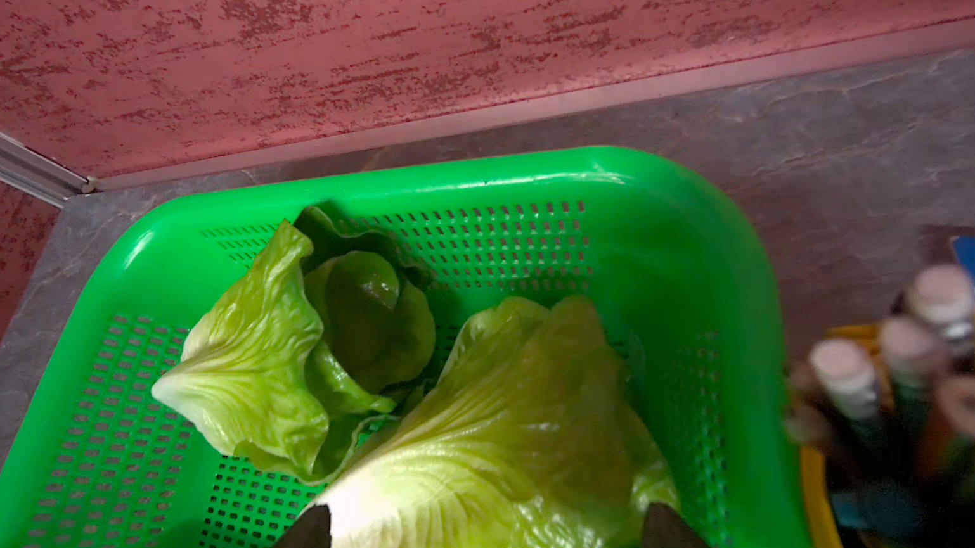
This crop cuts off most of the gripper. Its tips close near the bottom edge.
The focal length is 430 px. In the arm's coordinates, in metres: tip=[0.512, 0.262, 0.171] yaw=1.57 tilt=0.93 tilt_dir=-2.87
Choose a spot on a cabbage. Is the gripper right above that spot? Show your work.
Cabbage: at (489, 511)
Going straight down, the gripper lands at: (536, 522)
Offset right in the image ≈ -0.018 m
Offset up in the image ≈ 0.003 m
Image right, in the arm's axes = (cos(yaw), sin(yaw)) = (cos(1.57), sin(1.57)) = (0.001, 1.000)
Image up, in the arm's axes = (-sin(yaw), cos(yaw)) = (-1.000, 0.001)
Move = offset right × image right + offset up × image up = -0.018 × (0.001, 1.000) + 0.003 × (-1.000, 0.001) = (-0.003, -0.018) m
New position = tip + move = (0.512, 0.262) + (-0.003, -0.018) = (0.509, 0.244) m
Length of the move = √((-0.003)² + (-0.018)²) = 0.018 m
Lined up (within 0.02 m)? 0.018 < 0.02, so yes
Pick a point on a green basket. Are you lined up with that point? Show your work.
Green basket: at (129, 522)
Going straight down, the gripper lands at: (536, 522)
Offset right in the image ≈ -0.280 m
Offset up in the image ≈ -0.009 m
Image right, in the arm's axes = (cos(yaw), sin(yaw)) = (cos(1.57), sin(1.57)) = (0.001, 1.000)
Image up, in the arm's axes = (-sin(yaw), cos(yaw)) = (-1.000, 0.001)
Move = offset right × image right + offset up × image up = -0.280 × (0.001, 1.000) + (-0.009) × (-1.000, 0.001) = (0.009, -0.280) m
New position = tip + move = (0.512, 0.262) + (0.009, -0.280) = (0.521, -0.018) m
Length of the move = √(0.009² + (-0.280)²) = 0.280 m
Lined up (within 0.02 m)? 0.280 ≥ 0.02, so no
